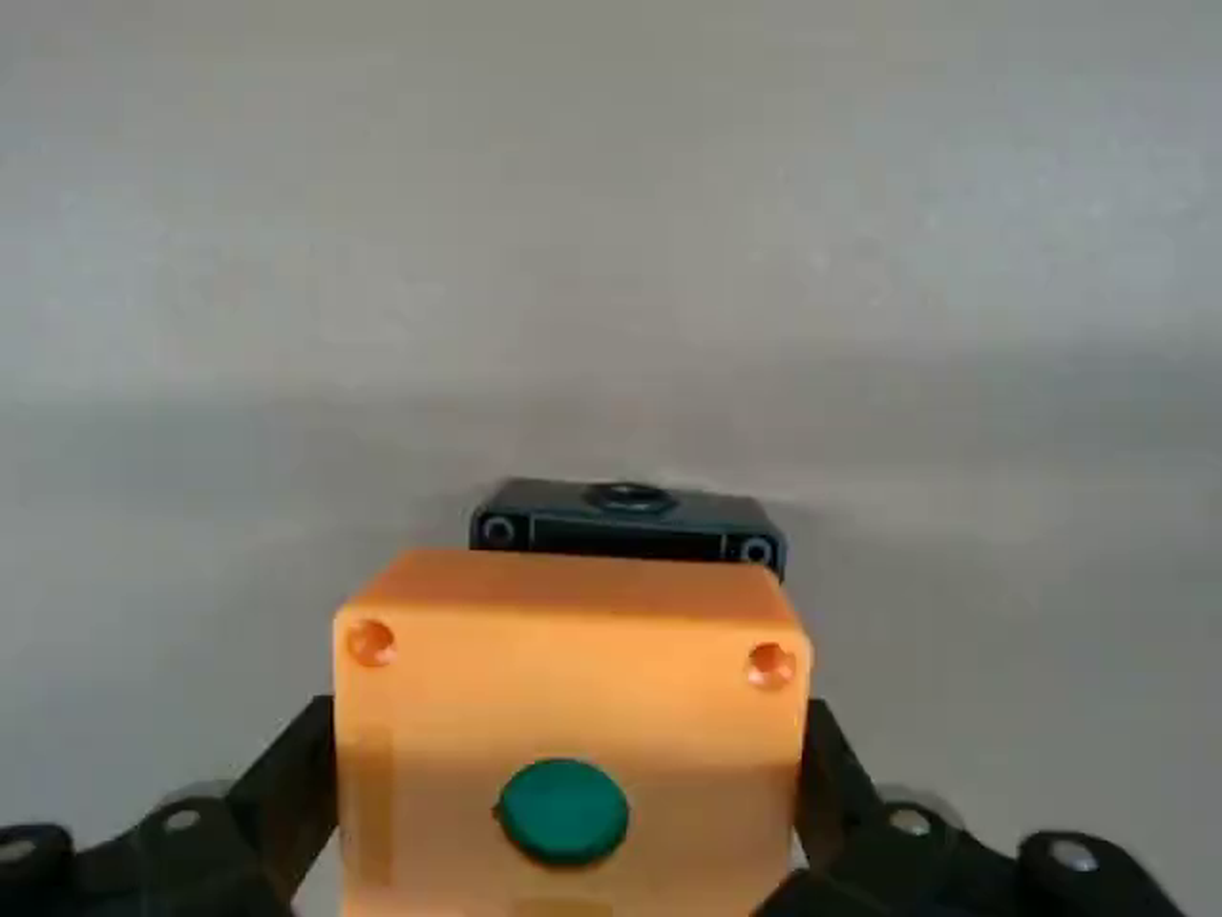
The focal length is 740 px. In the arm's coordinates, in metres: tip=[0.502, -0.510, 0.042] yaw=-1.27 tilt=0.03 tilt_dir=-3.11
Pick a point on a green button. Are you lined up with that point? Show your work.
Green button: at (562, 805)
Going straight down, the gripper lands at: (575, 709)
Offset right in the picture ≈ 0.001 m
Offset up in the picture ≈ 0.004 m
Picture right, in the arm's axes = (cos(yaw), sin(yaw)) = (cos(-1.27), sin(-1.27)) = (0.296, -0.955)
Picture up, in the arm's axes = (-sin(yaw), cos(yaw)) = (0.955, 0.296)
Move = offset right × picture right + offset up × picture up = 0.001 × (0.296, -0.955) + 0.004 × (0.955, 0.296) = (0.004, 0.000) m
Target = tip + move = (0.502, -0.510) + (0.004, 0.000) = (0.506, -0.510) m
Length of the move = √(0.004² + 0.000²) = 0.004 m
Lined up (within 0.02 m)? 0.004 < 0.02, so yes
